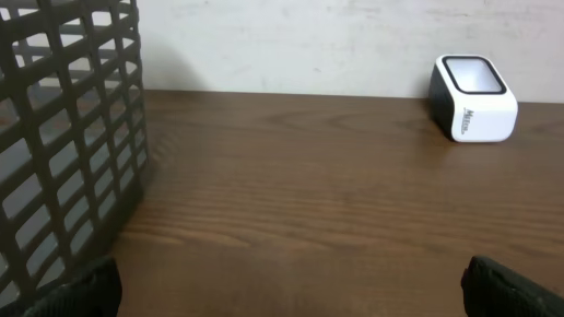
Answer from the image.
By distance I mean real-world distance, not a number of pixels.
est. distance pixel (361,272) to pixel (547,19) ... 511mm.
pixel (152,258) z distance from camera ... 309mm.
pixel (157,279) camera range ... 291mm.
